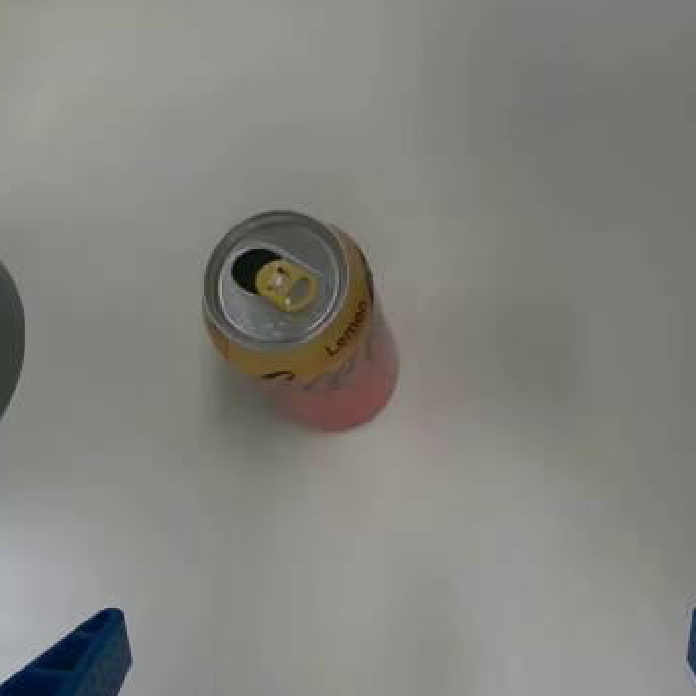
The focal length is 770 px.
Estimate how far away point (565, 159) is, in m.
0.411
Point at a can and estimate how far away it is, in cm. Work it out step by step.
Location: (308, 316)
Opposite edges: (219, 350), (376, 296)
Size in pixels = sqrt((376 - 219)^2 + (350 - 296)^2) = 166 px
True size: about 6.1 cm
Distance = focal length * true size / size in pixels = 770 * 6.1 / 166 = 28.3 cm
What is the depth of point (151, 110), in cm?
44.1
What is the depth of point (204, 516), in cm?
38.2
